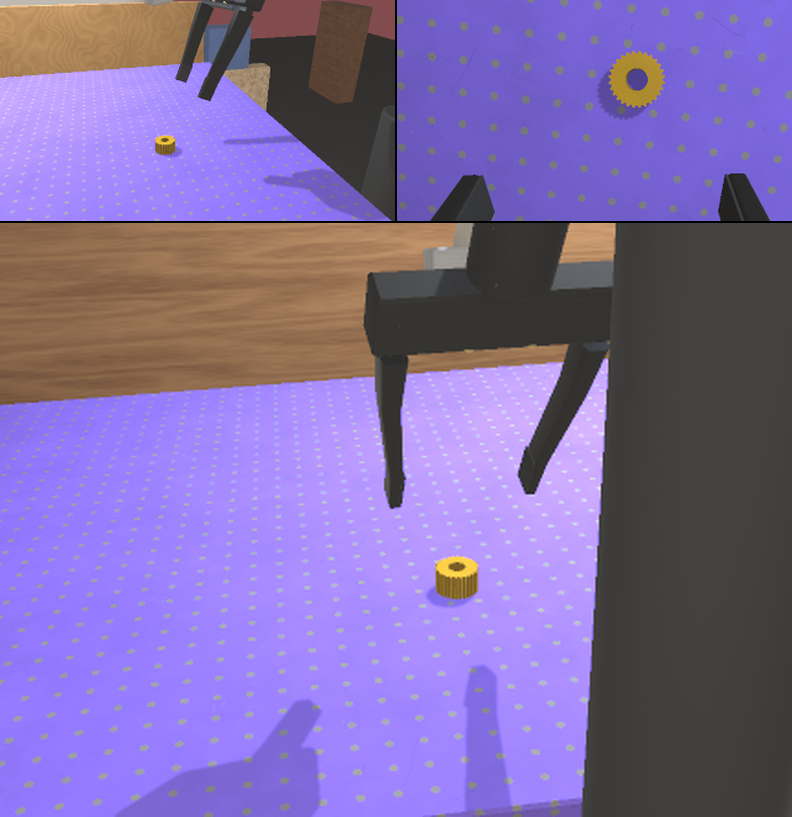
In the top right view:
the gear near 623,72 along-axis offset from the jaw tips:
3 inches
